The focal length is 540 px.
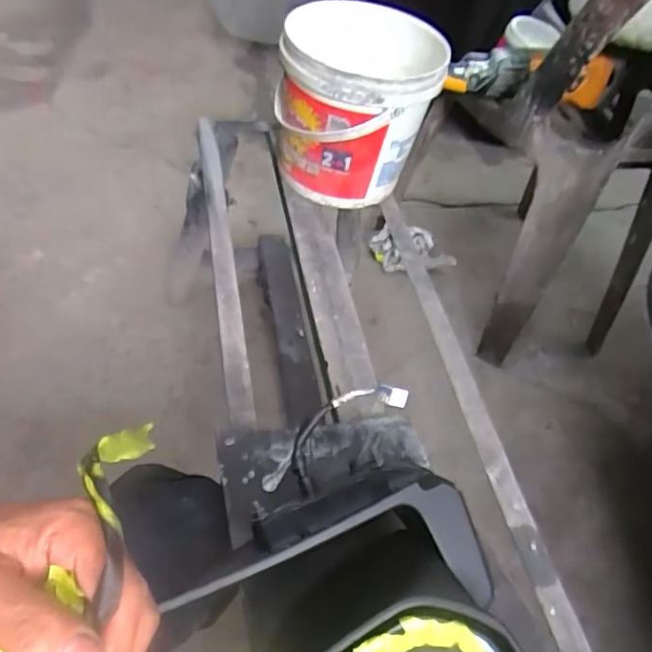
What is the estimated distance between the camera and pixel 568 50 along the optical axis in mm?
757

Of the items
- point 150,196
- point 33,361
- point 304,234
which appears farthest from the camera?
point 150,196

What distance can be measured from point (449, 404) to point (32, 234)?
38.08 inches

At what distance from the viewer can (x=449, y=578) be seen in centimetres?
33.8

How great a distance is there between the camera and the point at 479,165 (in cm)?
153.1

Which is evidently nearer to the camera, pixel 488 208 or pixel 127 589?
pixel 127 589

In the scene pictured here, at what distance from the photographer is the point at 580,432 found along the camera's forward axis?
986 mm

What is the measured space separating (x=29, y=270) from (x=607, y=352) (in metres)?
1.23

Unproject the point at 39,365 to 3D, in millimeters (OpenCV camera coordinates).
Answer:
(-545, 75, 986)

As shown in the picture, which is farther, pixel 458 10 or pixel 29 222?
pixel 458 10

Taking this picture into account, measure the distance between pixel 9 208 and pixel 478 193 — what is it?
118.0cm

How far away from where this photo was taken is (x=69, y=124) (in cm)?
160.7

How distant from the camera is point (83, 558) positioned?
9.05 inches

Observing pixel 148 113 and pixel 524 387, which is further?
pixel 148 113

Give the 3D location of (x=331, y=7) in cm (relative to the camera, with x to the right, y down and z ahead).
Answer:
(0.5, -40.1, 69.7)

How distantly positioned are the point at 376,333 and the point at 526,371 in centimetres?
29.7

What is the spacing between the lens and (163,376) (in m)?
1.00

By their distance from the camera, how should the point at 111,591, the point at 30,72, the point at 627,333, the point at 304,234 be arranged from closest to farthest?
the point at 111,591, the point at 304,234, the point at 627,333, the point at 30,72

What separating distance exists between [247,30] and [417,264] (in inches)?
56.75

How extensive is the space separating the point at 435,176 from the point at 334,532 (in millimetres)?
1278

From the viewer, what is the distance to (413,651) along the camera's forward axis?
315mm

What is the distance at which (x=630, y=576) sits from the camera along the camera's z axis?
2.727 feet

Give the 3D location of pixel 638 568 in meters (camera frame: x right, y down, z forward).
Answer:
(0.466, 0.365, 0.835)
